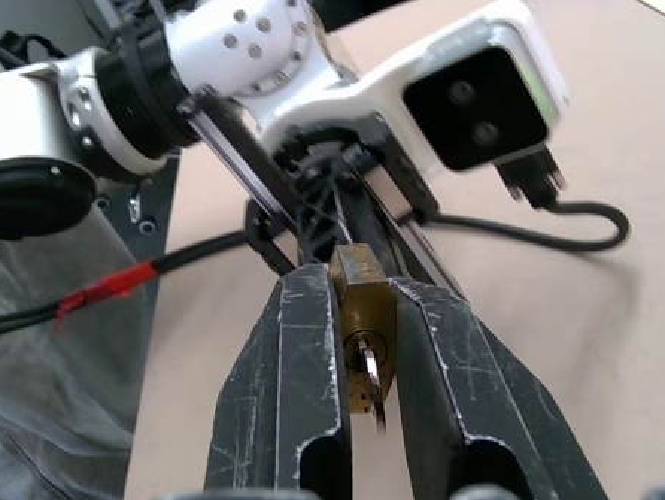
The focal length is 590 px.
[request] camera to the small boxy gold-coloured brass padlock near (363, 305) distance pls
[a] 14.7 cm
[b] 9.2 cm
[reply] b
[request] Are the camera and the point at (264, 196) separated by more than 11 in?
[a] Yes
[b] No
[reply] b
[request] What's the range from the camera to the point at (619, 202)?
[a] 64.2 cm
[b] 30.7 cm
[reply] b
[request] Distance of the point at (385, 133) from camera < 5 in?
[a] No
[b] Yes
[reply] a
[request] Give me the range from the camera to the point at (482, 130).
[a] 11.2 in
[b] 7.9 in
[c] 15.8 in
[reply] b
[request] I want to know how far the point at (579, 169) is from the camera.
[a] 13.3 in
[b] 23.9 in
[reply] a
